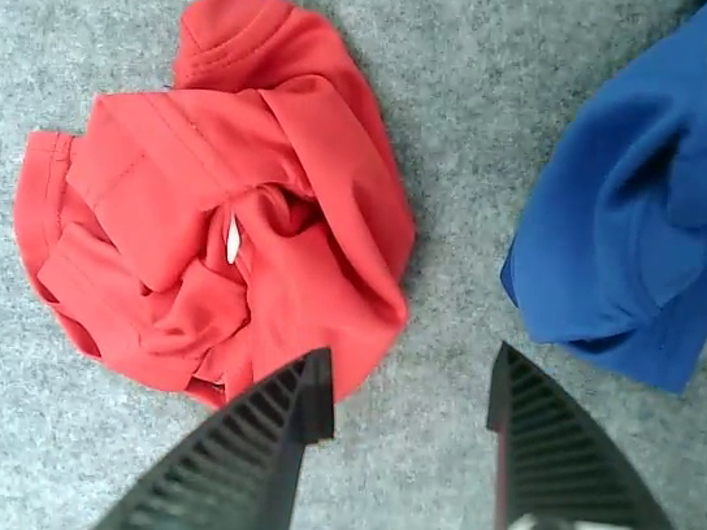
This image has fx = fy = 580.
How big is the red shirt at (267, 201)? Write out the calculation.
Real span ≈ 15.9 cm
Endpoints: (82, 351), (378, 112)
Apparent span = √((378 - 82)² + (351 - 112)²) = 380 px
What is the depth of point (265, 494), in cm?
8.9
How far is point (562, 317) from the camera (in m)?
0.202
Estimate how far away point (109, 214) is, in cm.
21.7
